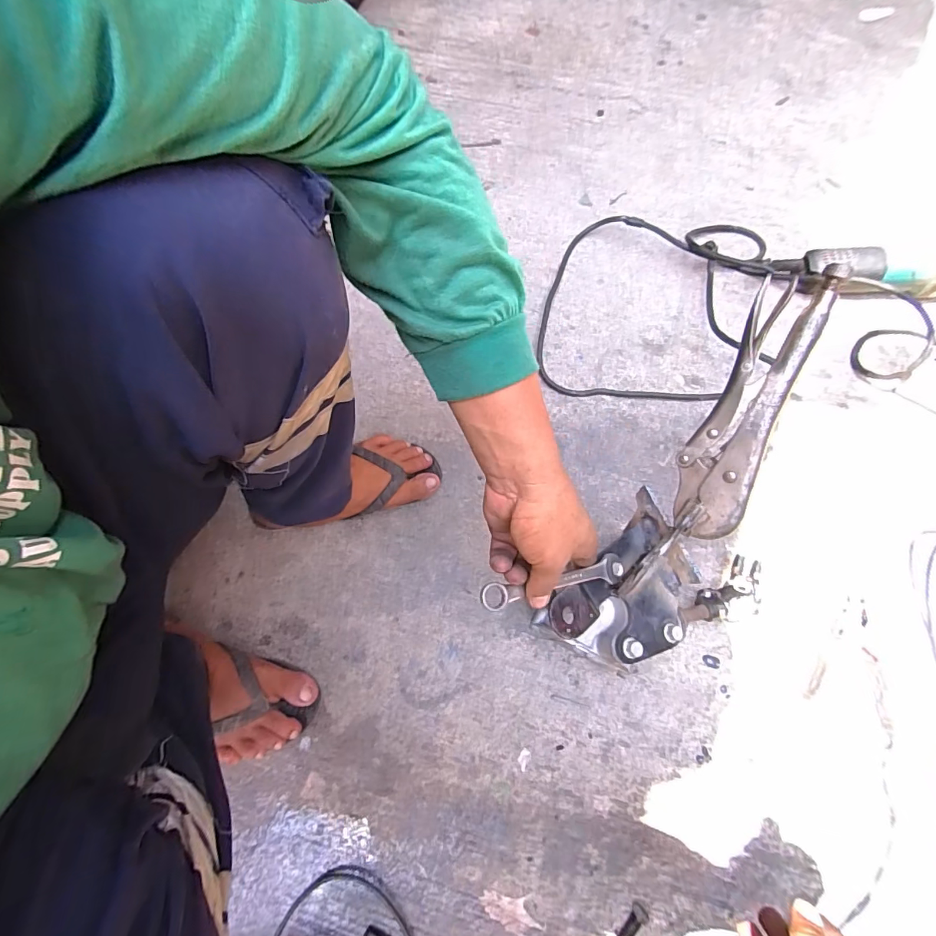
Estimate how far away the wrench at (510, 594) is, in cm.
38.9
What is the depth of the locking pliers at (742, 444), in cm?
34.6
